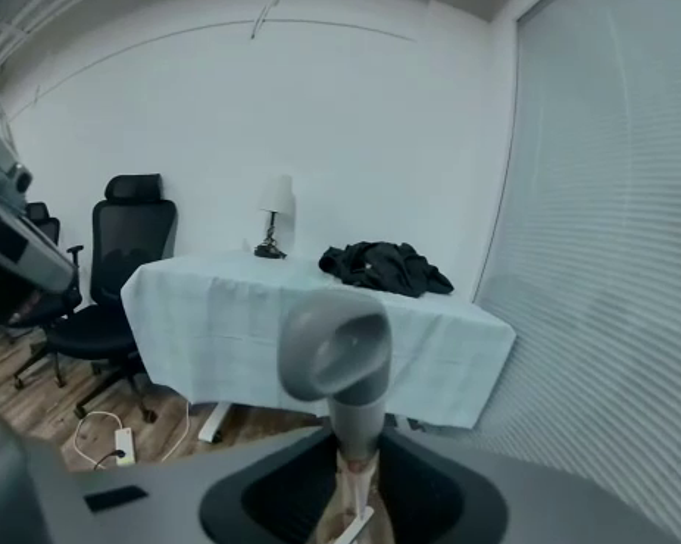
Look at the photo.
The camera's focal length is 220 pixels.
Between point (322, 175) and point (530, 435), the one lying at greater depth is point (322, 175).
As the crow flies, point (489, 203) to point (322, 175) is 0.80 m.
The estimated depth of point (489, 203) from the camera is 0.90 m.
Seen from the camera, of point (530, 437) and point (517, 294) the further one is point (517, 294).
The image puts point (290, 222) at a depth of 1.12 m.
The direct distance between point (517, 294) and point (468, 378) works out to 0.36 m.
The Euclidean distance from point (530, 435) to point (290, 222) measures 1.31 m.
